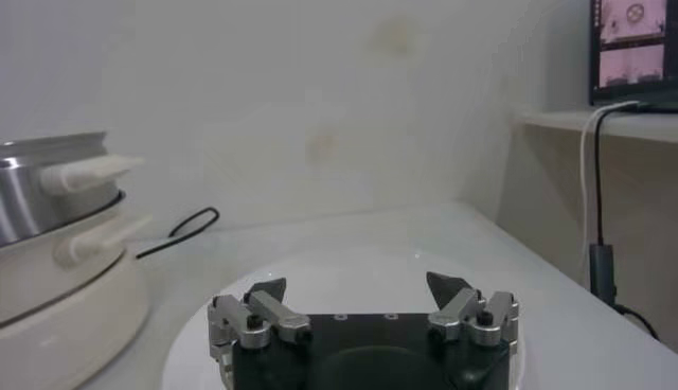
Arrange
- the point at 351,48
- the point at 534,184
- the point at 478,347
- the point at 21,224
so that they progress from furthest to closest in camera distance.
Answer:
the point at 534,184
the point at 351,48
the point at 21,224
the point at 478,347

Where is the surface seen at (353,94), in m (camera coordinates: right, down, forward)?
(0.021, -0.197, 0.647)

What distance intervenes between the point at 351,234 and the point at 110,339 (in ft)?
1.209

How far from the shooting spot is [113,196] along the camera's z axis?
1.237 ft

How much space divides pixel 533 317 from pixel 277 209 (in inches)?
19.21

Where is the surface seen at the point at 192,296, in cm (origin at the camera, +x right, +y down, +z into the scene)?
(-19.9, 12.6, 46.3)

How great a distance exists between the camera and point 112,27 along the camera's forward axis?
1.968ft

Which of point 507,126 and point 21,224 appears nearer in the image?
point 21,224

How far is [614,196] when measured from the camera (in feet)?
2.264

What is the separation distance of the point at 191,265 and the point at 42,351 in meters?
0.269

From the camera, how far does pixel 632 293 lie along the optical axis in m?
0.743

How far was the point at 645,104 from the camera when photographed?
18.67 inches

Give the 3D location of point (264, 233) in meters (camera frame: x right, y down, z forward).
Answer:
(-0.145, 0.060, 0.653)

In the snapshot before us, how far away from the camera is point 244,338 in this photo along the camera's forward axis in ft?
0.460

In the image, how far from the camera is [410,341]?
0.143m

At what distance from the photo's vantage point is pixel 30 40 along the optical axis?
1.998 feet

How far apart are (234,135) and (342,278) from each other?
14.63 inches

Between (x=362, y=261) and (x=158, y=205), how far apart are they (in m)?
0.454

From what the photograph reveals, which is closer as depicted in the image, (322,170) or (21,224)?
(21,224)

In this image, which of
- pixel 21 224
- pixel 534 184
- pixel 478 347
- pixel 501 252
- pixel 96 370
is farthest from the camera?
pixel 534 184

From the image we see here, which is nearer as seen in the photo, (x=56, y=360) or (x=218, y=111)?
(x=56, y=360)

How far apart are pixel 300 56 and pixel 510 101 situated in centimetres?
40.5

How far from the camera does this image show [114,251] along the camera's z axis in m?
0.365
